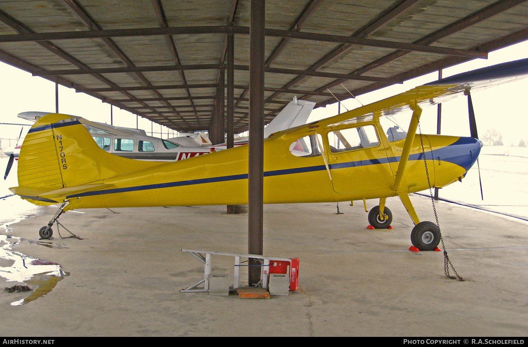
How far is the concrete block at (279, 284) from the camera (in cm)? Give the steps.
Endpoints: (279, 273), (279, 295)
Physical size: about 26.6 cm
Size in pixels = 295 - 273 = 22 px
Focal length: about 350 px
Depth = focal length * physical size / size in pixels = 350 * 26.6 / 22 = 423.2 cm
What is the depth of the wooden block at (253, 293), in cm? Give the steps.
Endpoints: (237, 292), (269, 292)
Physical size: about 38.3 cm
Size in pixels = 269 - 237 = 32 px
Depth = focal length * physical size / size in pixels = 350 * 38.3 / 32 = 418.9 cm
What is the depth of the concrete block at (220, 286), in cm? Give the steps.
Endpoints: (219, 274), (219, 295)
Physical size: about 25.6 cm
Size in pixels = 295 - 274 = 21 px
Depth = focal length * physical size / size in pixels = 350 * 25.6 / 21 = 426.7 cm
